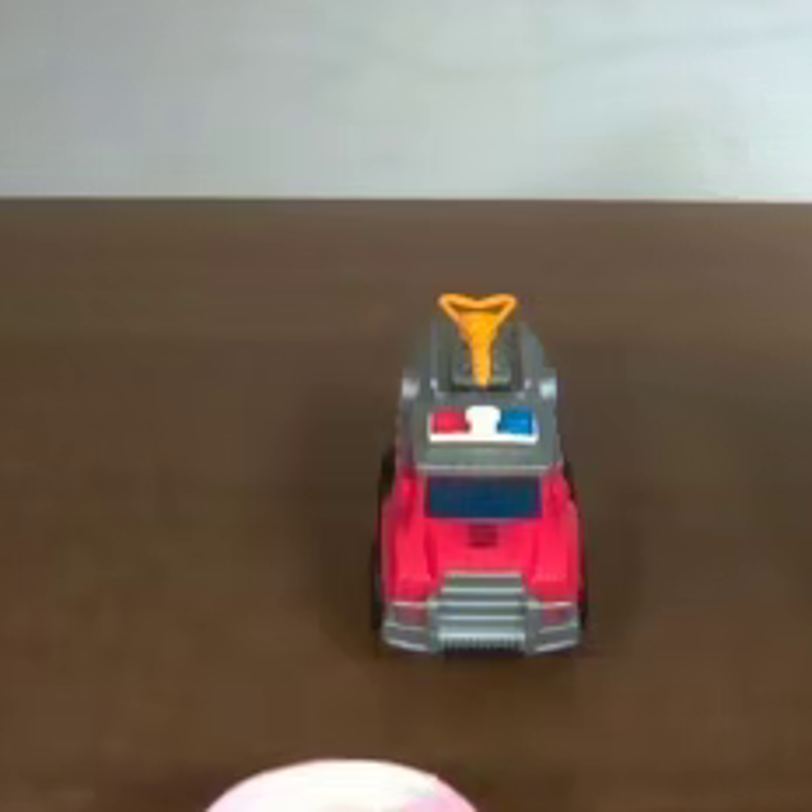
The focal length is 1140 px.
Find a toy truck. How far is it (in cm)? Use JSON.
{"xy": [481, 558], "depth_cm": 32.4}
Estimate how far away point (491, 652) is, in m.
0.343
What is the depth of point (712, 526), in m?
0.394
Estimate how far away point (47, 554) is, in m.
0.384
